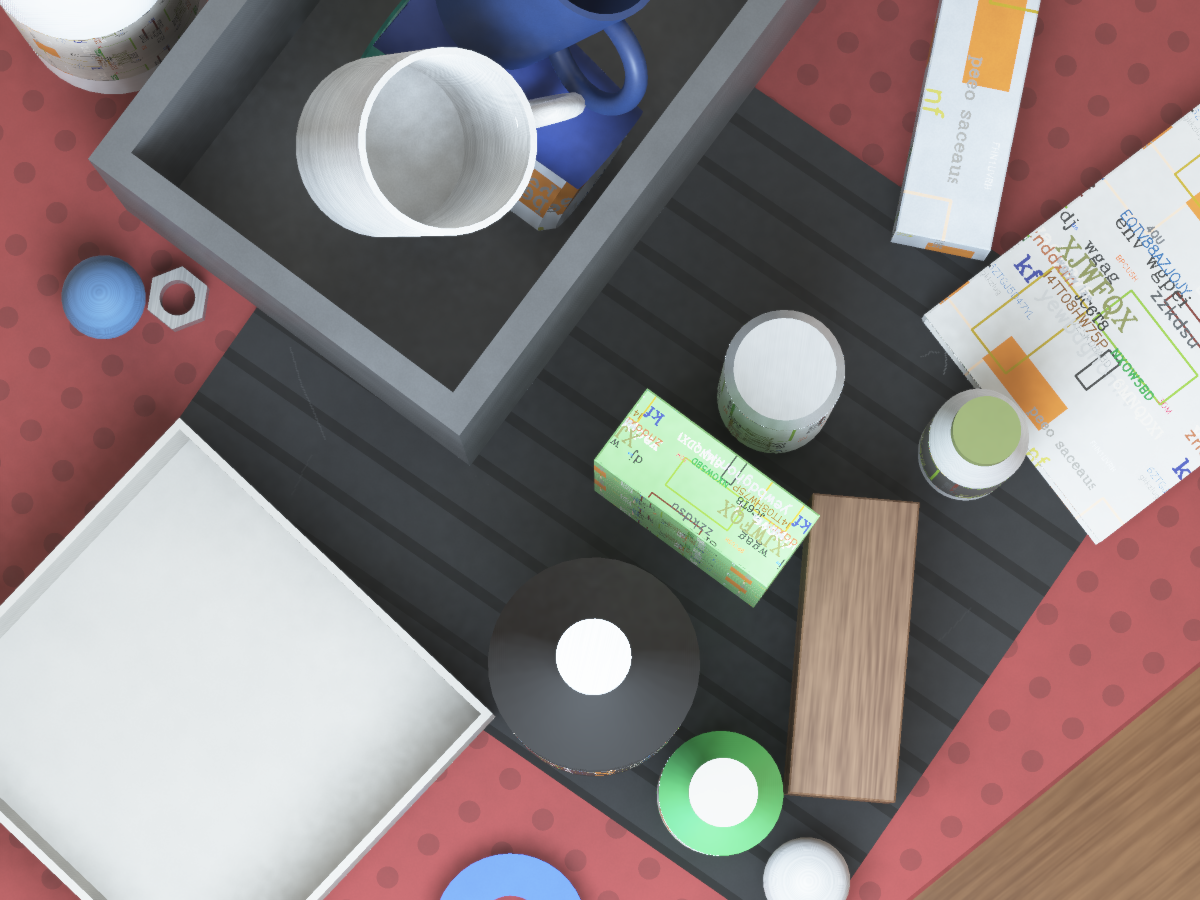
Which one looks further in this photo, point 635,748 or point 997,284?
point 997,284

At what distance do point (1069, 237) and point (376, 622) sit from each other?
1.201 ft

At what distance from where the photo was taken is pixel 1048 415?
2210 mm

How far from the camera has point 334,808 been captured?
2.214 metres

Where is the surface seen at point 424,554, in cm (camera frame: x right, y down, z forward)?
(-8.1, 4.8, 222.7)

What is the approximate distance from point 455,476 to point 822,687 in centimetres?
20.6

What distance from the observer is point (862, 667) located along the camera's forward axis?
2.153m

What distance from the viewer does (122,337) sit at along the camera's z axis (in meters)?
2.236

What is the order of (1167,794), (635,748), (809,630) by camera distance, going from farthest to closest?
(1167,794), (809,630), (635,748)

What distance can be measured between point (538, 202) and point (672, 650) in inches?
11.53

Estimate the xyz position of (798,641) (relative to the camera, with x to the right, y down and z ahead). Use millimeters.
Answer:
(90, 87, 2181)

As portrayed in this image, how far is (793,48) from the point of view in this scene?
88.46 inches

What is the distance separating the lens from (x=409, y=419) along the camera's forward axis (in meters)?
2.220

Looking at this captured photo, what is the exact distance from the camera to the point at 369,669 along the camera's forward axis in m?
2.219

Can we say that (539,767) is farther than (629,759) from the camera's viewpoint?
Yes

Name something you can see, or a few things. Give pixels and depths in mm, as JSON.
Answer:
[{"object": "ball", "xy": [103, 297], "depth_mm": 2199}, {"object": "can", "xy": [780, 381], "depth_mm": 2098}]

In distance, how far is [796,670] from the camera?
217.5 cm

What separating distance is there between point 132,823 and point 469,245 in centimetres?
31.0
